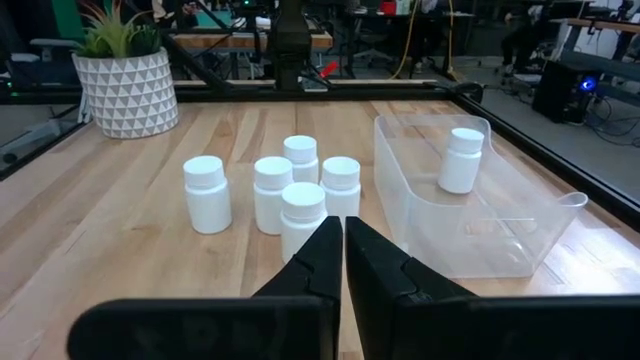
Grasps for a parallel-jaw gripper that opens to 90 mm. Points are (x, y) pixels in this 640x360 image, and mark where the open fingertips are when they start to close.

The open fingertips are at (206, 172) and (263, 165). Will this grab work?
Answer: No

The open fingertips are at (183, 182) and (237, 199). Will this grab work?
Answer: Yes

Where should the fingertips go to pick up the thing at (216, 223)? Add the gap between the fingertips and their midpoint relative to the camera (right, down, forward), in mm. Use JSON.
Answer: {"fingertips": [[174, 197], [239, 186]], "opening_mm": 61, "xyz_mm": [-108, 12, 318]}

